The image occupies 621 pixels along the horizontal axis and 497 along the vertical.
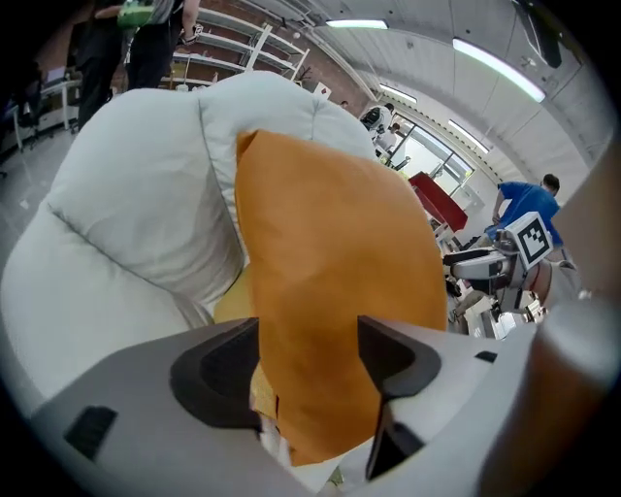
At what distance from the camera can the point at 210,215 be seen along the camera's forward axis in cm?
21.5

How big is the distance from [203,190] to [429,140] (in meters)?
6.664

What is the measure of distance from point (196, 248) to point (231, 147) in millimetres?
178

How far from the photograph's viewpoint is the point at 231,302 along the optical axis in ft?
0.864

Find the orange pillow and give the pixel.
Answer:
[330,272]

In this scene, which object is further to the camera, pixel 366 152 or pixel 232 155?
pixel 366 152

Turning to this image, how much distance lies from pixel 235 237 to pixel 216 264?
68mm

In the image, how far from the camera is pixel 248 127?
20.6cm

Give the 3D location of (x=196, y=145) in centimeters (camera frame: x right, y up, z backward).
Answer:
(-18.9, 16.7, -17.4)

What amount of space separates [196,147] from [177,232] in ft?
0.472

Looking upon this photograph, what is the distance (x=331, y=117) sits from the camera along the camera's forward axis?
290 mm

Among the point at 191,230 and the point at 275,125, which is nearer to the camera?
the point at 191,230

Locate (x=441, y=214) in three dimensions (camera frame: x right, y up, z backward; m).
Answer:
(1.526, 0.386, -1.376)

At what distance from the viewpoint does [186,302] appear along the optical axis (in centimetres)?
18.0

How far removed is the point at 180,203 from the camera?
16.6 centimetres

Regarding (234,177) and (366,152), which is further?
(366,152)

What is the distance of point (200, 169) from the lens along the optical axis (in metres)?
0.189

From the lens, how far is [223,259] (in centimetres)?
25.2
